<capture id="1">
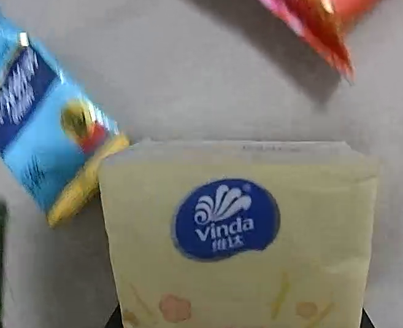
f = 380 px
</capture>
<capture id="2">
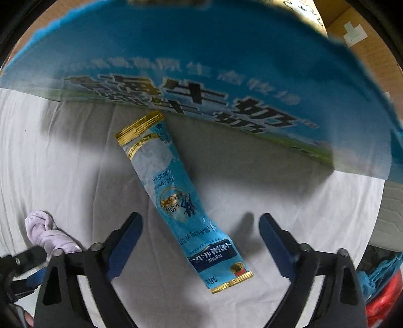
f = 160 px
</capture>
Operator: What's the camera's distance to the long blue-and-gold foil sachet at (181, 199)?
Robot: 4.8 inches
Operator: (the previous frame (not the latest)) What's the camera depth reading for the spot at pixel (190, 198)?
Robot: 3.0 inches
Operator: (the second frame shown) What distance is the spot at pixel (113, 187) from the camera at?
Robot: 5.4 inches
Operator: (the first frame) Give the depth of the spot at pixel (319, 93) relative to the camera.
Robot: 3.9 inches
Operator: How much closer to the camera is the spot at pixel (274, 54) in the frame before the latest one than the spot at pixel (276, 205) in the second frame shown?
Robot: 1.4 inches
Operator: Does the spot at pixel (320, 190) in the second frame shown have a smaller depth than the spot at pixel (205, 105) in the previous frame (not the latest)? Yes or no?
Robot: no
